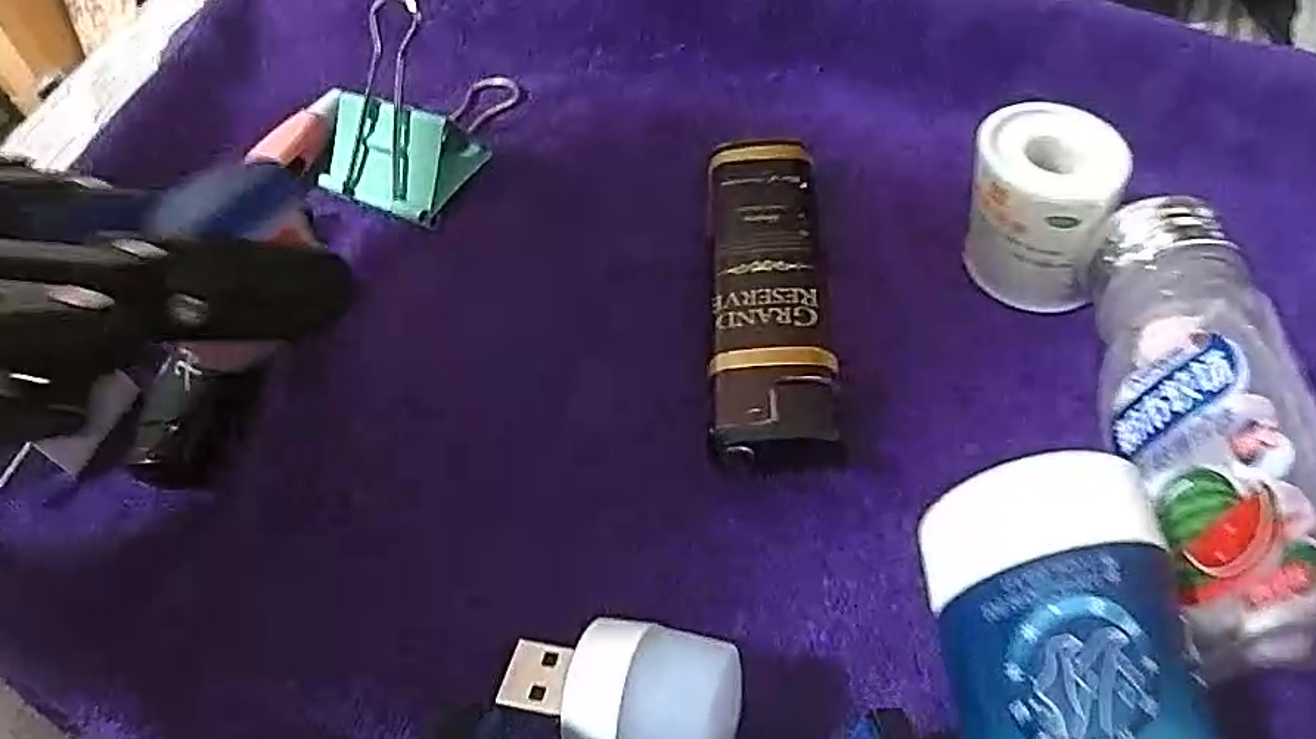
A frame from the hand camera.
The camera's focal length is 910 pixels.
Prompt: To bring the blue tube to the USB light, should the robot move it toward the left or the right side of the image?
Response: Left

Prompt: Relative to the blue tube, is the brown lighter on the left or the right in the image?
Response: Left

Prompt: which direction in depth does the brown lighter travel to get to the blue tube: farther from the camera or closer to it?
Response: Closer

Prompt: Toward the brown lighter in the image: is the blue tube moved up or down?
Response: Up

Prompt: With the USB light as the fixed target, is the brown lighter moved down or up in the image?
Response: Down

